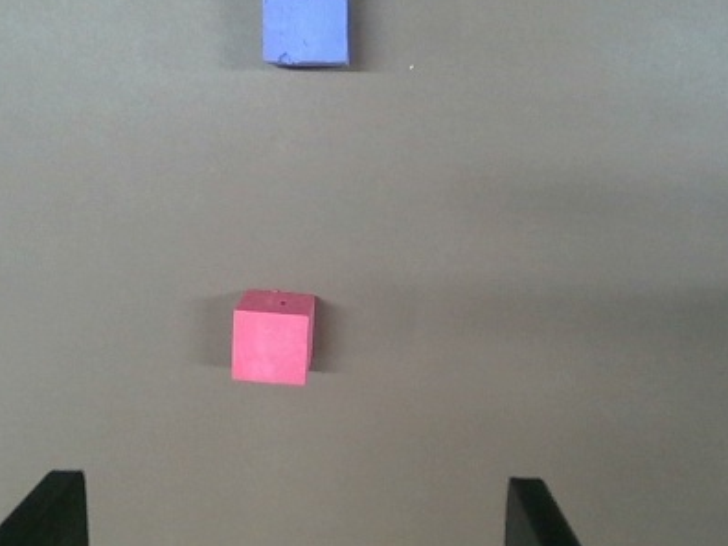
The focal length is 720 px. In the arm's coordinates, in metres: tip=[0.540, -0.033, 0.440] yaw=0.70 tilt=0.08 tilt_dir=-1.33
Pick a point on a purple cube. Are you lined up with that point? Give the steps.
Purple cube: at (306, 10)
Where the gripper would land: (349, 236)
Gap right in the picture ≈ -0.026 m
Gap up in the picture ≈ 0.175 m
Picture right, in the arm's axes = (cos(yaw), sin(yaw)) = (cos(0.70), sin(0.70)) = (0.765, 0.644)
Picture up, in the arm's axes = (-sin(yaw), cos(yaw)) = (-0.644, 0.765)
Move = gap right × picture right + gap up × picture up = -0.026 × (0.765, 0.644) + 0.175 × (-0.644, 0.765) = (-0.133, 0.117) m
Target = tip + move = (0.540, -0.033) + (-0.133, 0.117) = (0.407, 0.084) m
Length of the move = √((-0.133)² + 0.117²) = 0.177 m
Lined up (within 0.02 m)? 0.177 ≥ 0.02, so no
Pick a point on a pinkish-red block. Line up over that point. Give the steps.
Pinkish-red block: at (273, 322)
Where the gripper would land: (349, 236)
Gap right in the picture ≈ -0.060 m
Gap up in the picture ≈ -0.059 m
Picture right, in the arm's axes = (cos(yaw), sin(yaw)) = (cos(0.70), sin(0.70)) = (0.765, 0.644)
Picture up, in the arm's axes = (-sin(yaw), cos(yaw)) = (-0.644, 0.765)
Move = gap right × picture right + gap up × picture up = -0.060 × (0.765, 0.644) + (-0.059) × (-0.644, 0.765) = (-0.008, -0.084) m
Target = tip + move = (0.540, -0.033) + (-0.008, -0.084) = (0.532, -0.117) m
Length of the move = √((-0.008)² + (-0.084)²) = 0.084 m
Lined up before the move (within 0.02 m)? 0.084 ≥ 0.02, so no
